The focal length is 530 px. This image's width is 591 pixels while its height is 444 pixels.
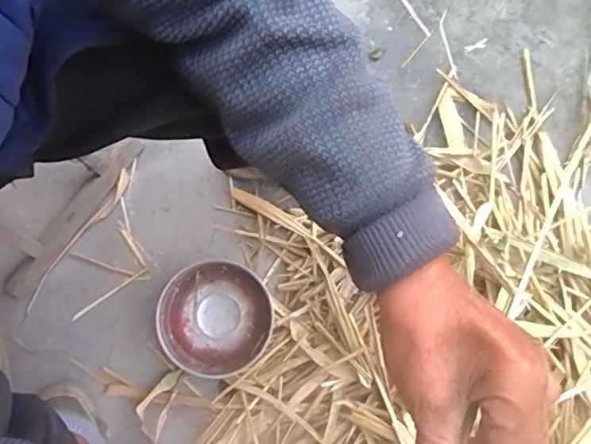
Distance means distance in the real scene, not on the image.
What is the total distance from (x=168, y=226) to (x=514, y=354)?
2.173ft

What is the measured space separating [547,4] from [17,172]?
2.912 feet

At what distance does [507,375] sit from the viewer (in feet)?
0.808

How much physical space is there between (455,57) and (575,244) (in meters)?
0.361

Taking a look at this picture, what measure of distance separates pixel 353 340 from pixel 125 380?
1.132 ft

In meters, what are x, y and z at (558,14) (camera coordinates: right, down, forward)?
(0.453, -0.356, 0.910)

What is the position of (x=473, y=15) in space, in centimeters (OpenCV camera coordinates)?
(30.7, -35.7, 91.6)

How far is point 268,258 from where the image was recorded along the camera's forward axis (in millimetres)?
830

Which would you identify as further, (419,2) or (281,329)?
(419,2)

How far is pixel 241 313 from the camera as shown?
2.630ft

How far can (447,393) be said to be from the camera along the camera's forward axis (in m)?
0.265

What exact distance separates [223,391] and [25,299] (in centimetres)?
33.4

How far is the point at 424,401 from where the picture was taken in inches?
10.48

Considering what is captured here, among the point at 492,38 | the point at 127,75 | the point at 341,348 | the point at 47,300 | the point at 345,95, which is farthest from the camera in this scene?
the point at 492,38

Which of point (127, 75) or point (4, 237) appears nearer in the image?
point (127, 75)

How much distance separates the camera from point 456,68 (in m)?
0.894

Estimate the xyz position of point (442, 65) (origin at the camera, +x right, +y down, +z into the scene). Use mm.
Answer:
(248, -263, 892)

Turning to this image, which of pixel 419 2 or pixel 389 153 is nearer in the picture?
pixel 389 153

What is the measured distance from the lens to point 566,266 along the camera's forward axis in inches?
27.94

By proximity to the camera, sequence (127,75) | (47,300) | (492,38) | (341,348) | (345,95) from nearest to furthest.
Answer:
1. (345,95)
2. (127,75)
3. (341,348)
4. (47,300)
5. (492,38)

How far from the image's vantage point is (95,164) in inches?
31.94

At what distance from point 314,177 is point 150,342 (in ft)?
1.955

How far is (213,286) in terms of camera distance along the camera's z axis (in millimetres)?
804
